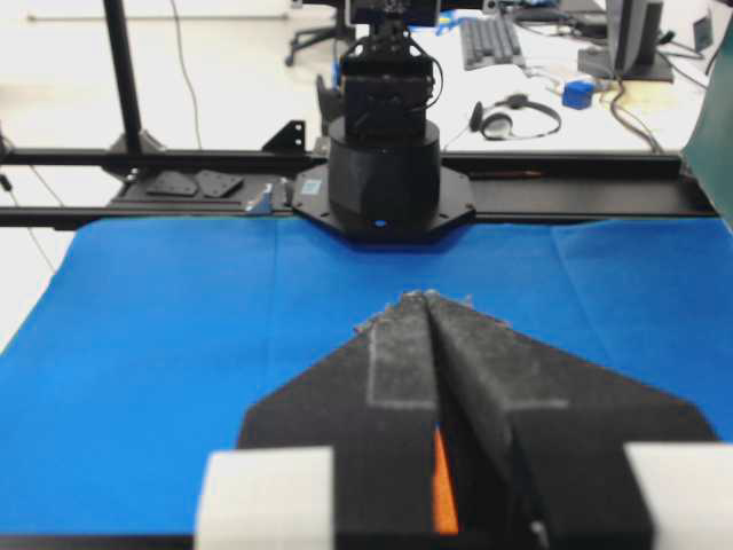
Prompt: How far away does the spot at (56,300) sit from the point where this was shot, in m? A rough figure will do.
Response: About 0.60 m.

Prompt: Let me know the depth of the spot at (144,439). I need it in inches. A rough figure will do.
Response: About 19 in.

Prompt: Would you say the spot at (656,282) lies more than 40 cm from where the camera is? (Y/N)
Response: Y.

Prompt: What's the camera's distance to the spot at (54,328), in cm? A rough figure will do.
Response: About 57 cm.

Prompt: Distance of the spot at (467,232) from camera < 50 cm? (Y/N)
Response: N.

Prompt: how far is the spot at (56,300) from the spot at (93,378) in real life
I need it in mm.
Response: About 111 mm.

